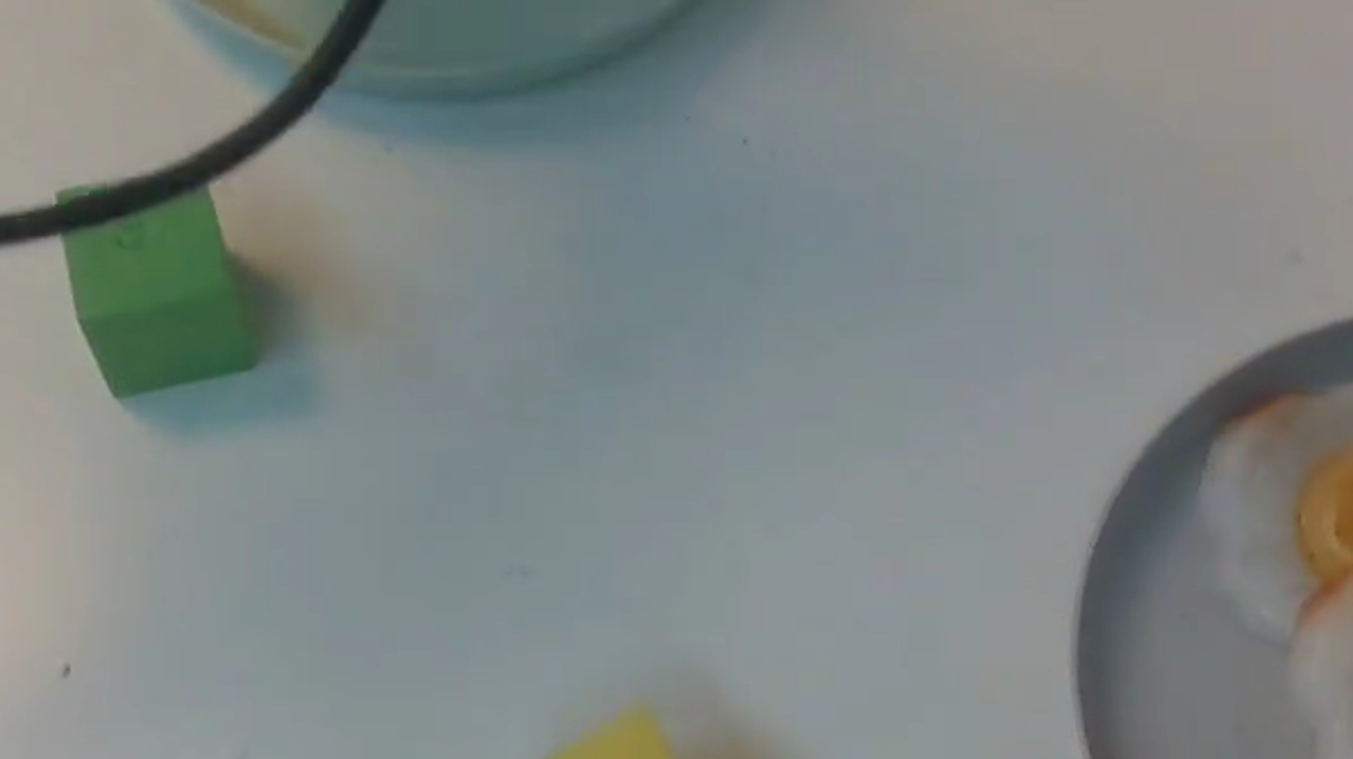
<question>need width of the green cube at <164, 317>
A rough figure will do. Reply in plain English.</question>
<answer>The breadth of the green cube at <164, 317> is about 0.04 m.</answer>
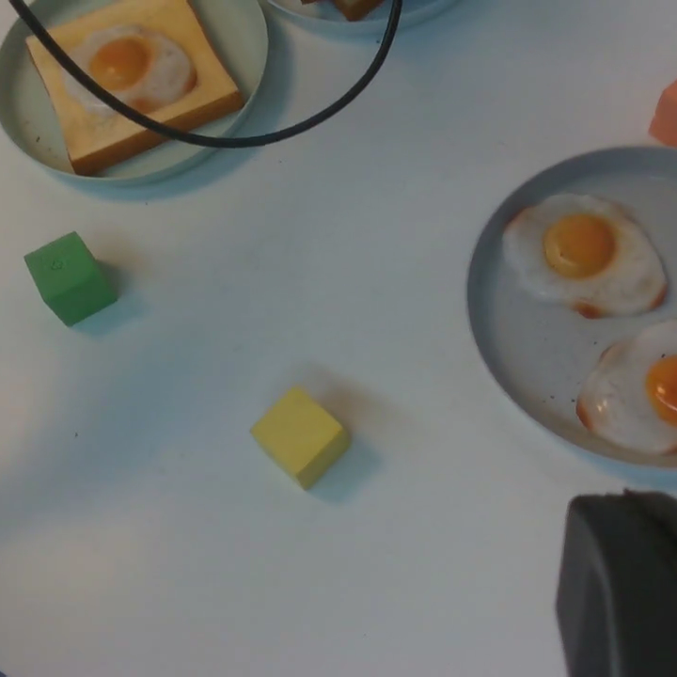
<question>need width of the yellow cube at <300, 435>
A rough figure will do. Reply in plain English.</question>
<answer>The breadth of the yellow cube at <300, 435> is about 0.04 m.</answer>
